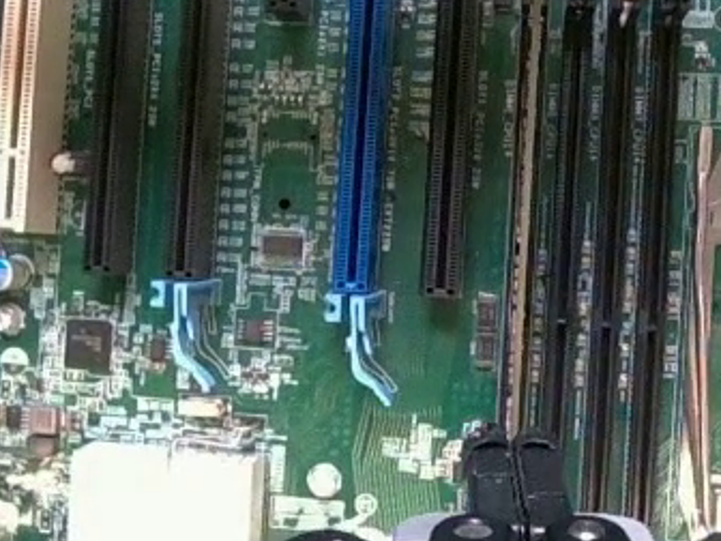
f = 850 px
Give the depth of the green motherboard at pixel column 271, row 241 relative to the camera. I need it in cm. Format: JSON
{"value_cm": 20.9}
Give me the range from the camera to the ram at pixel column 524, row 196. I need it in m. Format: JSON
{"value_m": 0.194}
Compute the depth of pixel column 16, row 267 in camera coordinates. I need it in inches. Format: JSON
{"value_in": 8.4}
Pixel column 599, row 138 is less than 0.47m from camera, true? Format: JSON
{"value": true}
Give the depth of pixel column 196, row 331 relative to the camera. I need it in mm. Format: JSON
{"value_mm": 204}
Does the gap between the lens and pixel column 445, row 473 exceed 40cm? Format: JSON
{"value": false}
